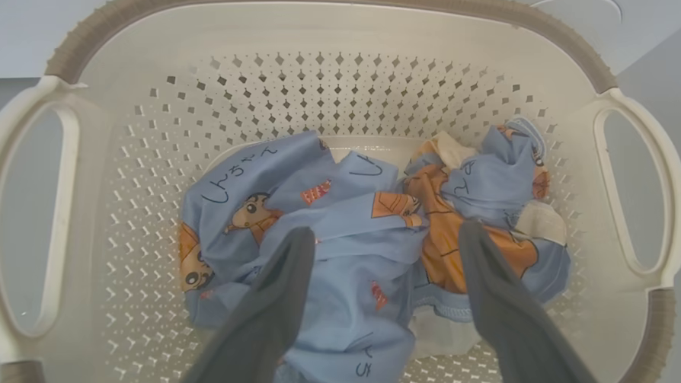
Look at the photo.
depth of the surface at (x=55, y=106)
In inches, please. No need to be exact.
7 inches
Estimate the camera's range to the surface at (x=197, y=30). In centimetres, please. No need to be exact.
21 centimetres
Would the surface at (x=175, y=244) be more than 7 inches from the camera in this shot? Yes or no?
yes
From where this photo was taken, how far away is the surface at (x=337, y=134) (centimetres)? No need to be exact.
31 centimetres
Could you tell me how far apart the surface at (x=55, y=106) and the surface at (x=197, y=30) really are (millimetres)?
75 millimetres
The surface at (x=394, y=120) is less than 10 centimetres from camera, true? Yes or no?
no
